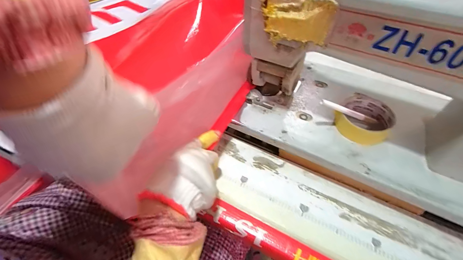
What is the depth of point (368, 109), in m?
0.351
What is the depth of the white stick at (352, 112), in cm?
35.4
